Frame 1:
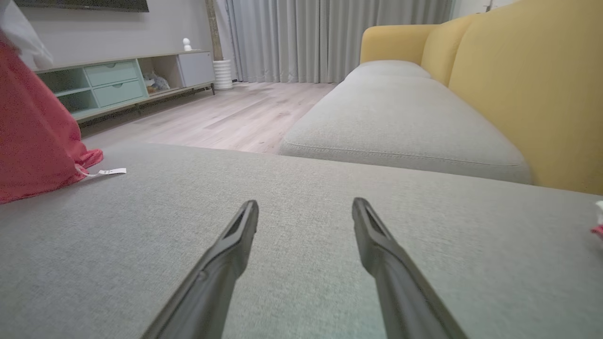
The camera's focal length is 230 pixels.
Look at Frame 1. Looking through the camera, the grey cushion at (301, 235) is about 8.4 inches away.
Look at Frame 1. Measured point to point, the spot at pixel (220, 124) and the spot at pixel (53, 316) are 72.8 inches apart.
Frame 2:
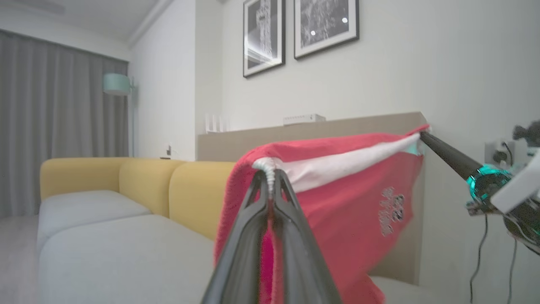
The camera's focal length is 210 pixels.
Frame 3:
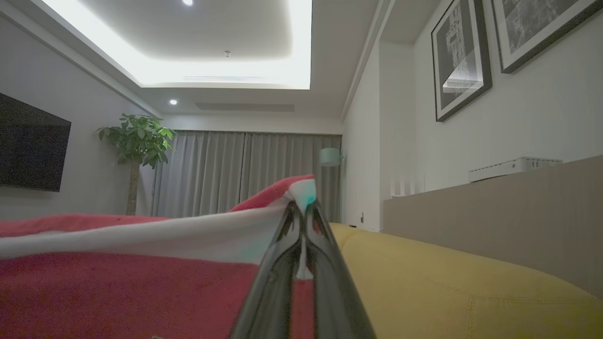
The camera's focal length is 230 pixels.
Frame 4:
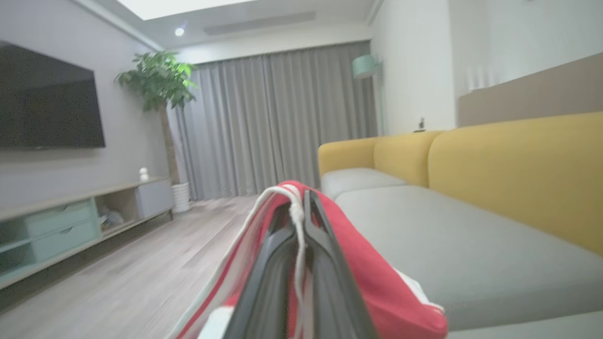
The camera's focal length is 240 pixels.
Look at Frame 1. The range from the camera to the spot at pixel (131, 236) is 8.8 inches.
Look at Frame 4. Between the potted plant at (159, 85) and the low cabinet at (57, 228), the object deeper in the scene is the potted plant.
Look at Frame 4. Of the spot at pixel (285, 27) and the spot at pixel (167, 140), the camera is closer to the spot at pixel (167, 140).
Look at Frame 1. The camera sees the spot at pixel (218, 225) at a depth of 9.0 inches.
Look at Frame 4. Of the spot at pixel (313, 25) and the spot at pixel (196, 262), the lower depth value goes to the spot at pixel (196, 262).
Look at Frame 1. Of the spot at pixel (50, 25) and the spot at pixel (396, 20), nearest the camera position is the spot at pixel (50, 25).
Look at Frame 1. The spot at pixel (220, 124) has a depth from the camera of 72.6 inches.
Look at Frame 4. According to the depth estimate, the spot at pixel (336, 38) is 138.3 inches from the camera.
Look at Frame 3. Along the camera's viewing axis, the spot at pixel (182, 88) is 121.9 inches out.
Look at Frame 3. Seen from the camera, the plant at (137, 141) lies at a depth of 111.6 inches.
